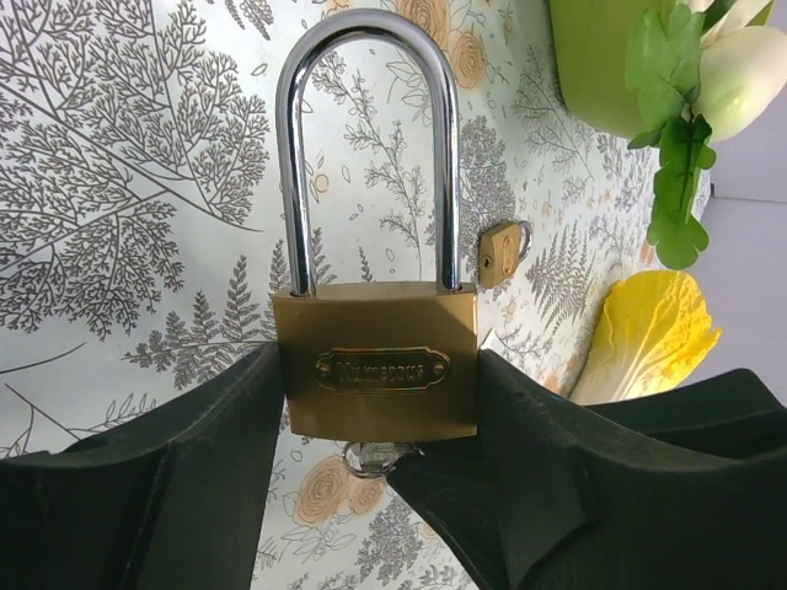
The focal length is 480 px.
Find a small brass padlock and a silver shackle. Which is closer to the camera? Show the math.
Small brass padlock: pixel (501, 251), depth ≈ 30.5 cm
Silver shackle: pixel (362, 23), depth ≈ 11.1 cm
Depths: 11.1 < 30.5
Closer: silver shackle
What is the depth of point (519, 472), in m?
0.101
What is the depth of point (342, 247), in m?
0.220
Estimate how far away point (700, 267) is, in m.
0.818
